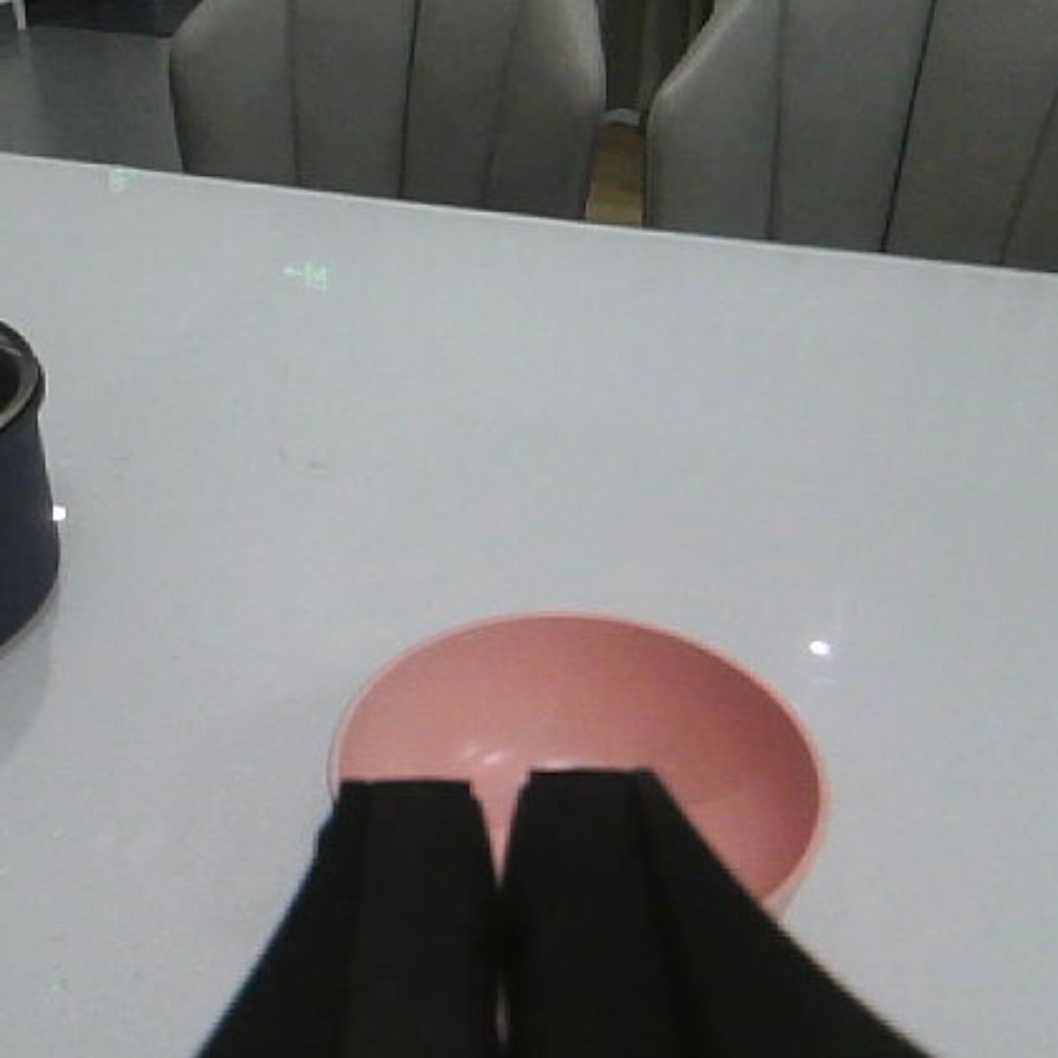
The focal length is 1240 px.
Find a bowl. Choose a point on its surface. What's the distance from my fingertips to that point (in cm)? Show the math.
Where the fingertips would meet: pixel (501, 870), depth ≈ 11.7 cm
Bowl: pixel (496, 698), depth ≈ 39.7 cm
Ahead = object depth − fingertip depth = 39.7 − 11.7 = 28.0 cm
Right of the fingertips ≈ 0.5 cm
Down from the fingertips ≈ 2.2 cm
Total distance = √(ahead² + right² + down²) = √(28.0² + 0.5² + 2.2²) = 28.1 cm
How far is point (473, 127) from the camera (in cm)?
132.5
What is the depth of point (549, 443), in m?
0.616
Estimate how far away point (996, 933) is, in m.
0.366
